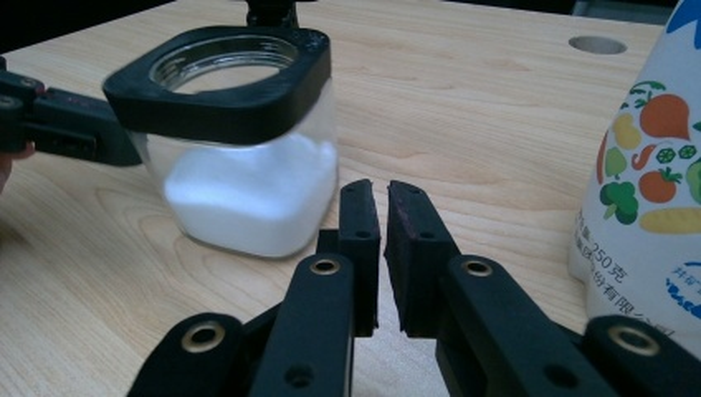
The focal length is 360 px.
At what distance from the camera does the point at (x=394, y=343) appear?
0.137 m.
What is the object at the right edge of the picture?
A white printed bag
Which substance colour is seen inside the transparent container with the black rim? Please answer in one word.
White
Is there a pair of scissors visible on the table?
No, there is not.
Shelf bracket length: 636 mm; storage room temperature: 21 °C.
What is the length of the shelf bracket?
The length of the shelf bracket is 636 mm.
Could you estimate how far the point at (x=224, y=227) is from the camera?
0.161 m.
